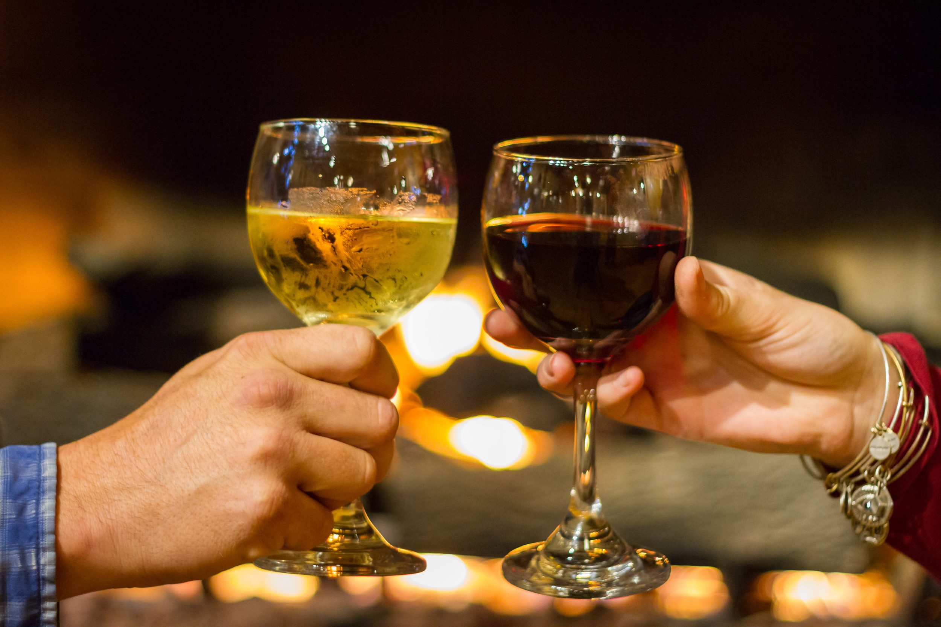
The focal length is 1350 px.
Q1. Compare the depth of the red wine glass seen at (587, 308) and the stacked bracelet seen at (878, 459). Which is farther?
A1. The stacked bracelet.

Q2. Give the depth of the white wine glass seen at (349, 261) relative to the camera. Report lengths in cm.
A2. About 47.8 cm.

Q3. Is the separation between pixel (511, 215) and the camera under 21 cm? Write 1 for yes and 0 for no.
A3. 0

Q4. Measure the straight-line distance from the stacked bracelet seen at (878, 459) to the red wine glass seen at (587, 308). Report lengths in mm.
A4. About 172 mm.

